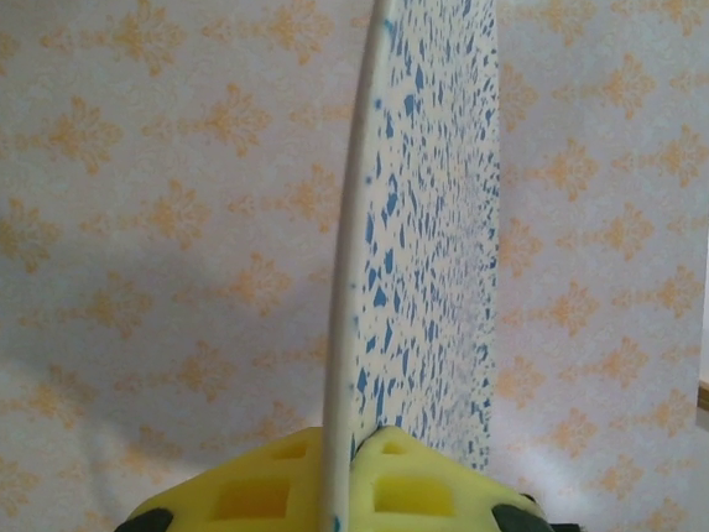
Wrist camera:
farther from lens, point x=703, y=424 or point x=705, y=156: point x=703, y=424
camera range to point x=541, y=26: 44.6 cm
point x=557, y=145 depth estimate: 46.8 cm
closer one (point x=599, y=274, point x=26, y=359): point x=26, y=359
